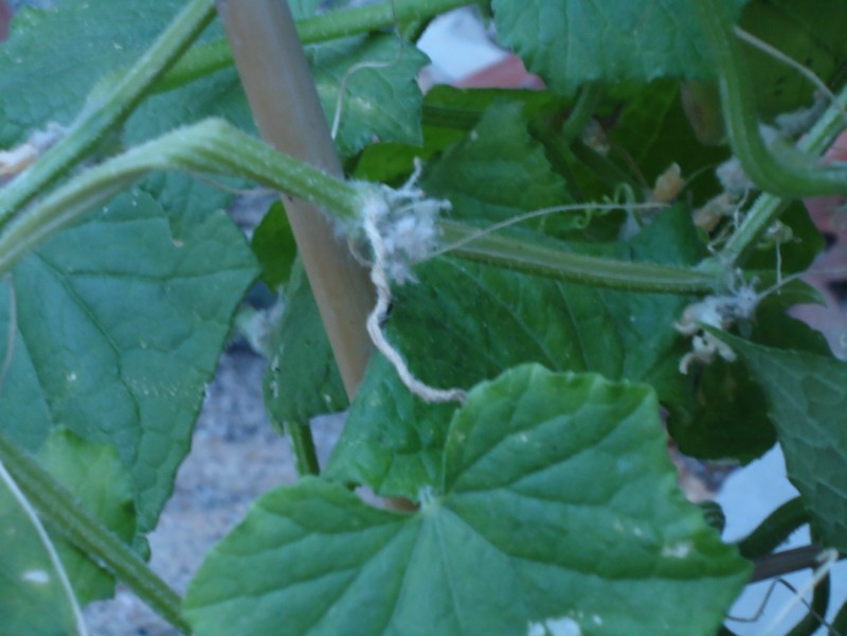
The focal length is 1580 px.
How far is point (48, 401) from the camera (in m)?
0.51
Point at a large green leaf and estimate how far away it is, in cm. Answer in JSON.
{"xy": [462, 355], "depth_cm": 46.1}
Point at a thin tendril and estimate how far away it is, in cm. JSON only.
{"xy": [544, 213], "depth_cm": 50.3}
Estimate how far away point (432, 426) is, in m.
0.44
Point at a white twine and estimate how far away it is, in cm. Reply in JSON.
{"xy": [392, 259], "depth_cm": 40.8}
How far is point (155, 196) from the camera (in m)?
0.53
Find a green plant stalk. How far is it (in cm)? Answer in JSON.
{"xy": [572, 263], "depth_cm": 44.6}
